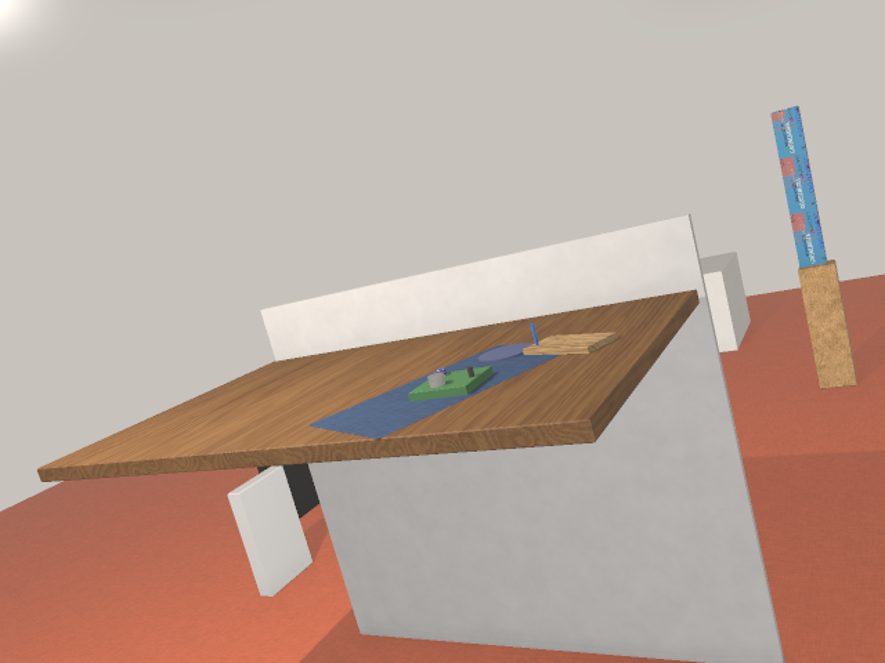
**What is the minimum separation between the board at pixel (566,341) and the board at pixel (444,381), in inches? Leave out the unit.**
3.8

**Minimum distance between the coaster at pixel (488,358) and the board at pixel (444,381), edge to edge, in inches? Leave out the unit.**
3.1

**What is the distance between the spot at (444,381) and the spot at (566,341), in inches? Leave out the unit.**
9.0

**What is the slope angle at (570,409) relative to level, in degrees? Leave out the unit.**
0

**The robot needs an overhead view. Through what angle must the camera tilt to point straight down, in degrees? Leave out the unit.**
81

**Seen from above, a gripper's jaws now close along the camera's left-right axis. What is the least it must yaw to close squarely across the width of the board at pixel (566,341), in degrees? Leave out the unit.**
38

